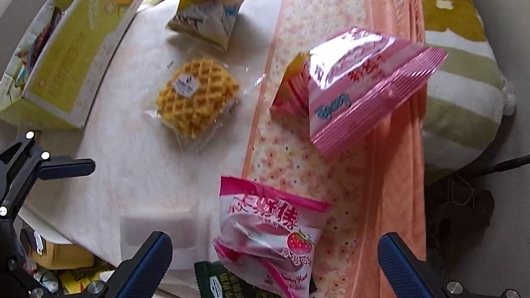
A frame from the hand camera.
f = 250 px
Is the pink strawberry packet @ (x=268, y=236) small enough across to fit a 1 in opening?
nope

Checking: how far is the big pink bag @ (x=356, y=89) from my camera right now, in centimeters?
14.0 cm

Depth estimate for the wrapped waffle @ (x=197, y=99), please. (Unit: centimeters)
21.5 cm

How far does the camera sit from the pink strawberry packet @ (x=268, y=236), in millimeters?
151 mm

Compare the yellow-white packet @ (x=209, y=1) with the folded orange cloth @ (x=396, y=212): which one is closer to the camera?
the folded orange cloth

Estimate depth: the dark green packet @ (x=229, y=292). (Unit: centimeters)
17.9 cm

